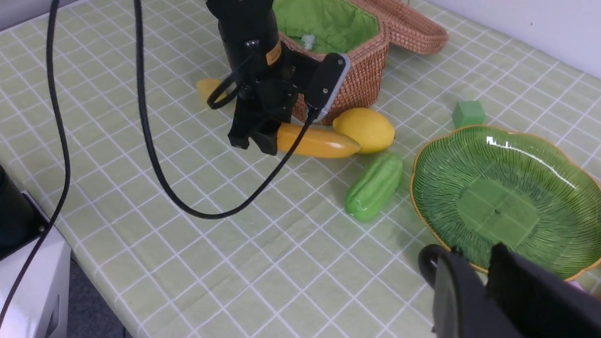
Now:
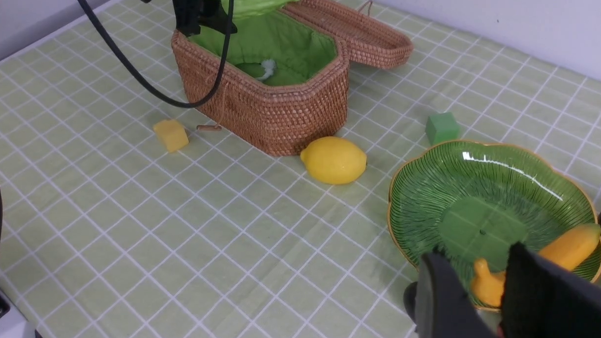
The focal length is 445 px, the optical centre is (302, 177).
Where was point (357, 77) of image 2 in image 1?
[391, 62]
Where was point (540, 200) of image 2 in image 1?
[555, 189]
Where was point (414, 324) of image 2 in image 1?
[425, 285]
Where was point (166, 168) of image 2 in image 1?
[204, 122]
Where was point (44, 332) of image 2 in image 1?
[81, 252]
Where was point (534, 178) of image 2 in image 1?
[552, 167]
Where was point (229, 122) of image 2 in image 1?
hidden
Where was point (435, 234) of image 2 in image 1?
[452, 208]
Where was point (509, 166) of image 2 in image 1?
[530, 154]
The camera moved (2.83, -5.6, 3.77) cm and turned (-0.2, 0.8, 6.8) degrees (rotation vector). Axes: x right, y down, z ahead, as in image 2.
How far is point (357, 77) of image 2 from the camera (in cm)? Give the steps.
Match in image 1: (391, 62)
Lens distortion: small
Corrected for the turn = (391, 62) rotated by (0.2, -0.8, -6.8) degrees = (370, 51)
Disparity in y = 51 − 77 = -26 px
Pixels from centre = 51 − 177 = -126 px
Depth = (focal length × move down − pixels from centre × move ahead) / disparity = (445 × (-5.6) − (-126) × 3.77) / (-26) = (-2492 − (-475.02)) / (-26) = -2016.98 / (-26) = 77.6 cm
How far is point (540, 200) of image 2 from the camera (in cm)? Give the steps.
Match in image 1: (555, 189)
Lens distortion: small
Corrected for the turn = (555, 189) rotated by (0.2, -0.8, -6.8) degrees = (546, 158)
Disparity in y = 158 − 200 = -42 px
Pixels from centre = 158 − 177 = -19 px
Depth = (focal length × move down − pixels from centre × move ahead) / disparity = (445 × (-5.6) − (-19) × 3.77) / (-42) = (-2492 − (-71.63)) / (-42) = -2420.37 / (-42) = 57.6 cm
